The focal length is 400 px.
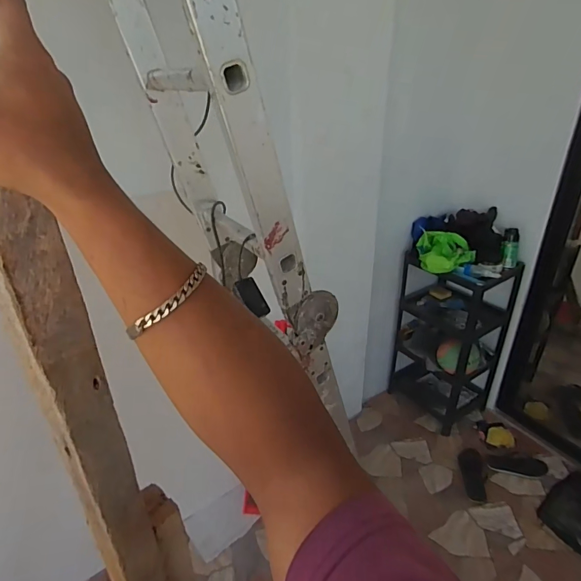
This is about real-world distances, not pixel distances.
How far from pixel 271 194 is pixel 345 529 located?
1.542ft

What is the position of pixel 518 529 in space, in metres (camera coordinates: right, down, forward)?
(0.795, 0.833, 1.396)

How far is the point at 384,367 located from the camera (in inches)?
81.33

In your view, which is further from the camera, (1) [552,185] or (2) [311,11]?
(1) [552,185]

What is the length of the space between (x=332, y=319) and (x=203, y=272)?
1.774 ft

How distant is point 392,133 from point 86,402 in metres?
1.447

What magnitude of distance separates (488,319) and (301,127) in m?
1.144

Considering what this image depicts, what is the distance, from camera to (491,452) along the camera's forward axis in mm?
1792

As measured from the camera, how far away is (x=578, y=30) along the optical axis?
1351 millimetres

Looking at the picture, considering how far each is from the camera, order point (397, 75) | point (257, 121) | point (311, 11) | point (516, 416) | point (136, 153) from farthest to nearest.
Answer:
1. point (516, 416)
2. point (397, 75)
3. point (311, 11)
4. point (136, 153)
5. point (257, 121)

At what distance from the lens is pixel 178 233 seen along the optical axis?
1.202m

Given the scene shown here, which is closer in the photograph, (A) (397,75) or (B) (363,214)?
(A) (397,75)

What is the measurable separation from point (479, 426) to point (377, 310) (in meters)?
0.714

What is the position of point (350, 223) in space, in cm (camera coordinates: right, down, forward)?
(23.4, -26.1, 155.7)

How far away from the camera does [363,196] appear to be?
153.1 cm

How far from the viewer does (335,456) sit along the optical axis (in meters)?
0.254

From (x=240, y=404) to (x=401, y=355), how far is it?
193.1cm

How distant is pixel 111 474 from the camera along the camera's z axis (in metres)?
0.357

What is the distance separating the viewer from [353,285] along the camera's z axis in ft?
5.438

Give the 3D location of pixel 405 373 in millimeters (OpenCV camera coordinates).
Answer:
(590, 424, 2046)

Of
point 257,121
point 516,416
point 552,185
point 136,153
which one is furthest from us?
point 516,416

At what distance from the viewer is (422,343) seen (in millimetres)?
1934
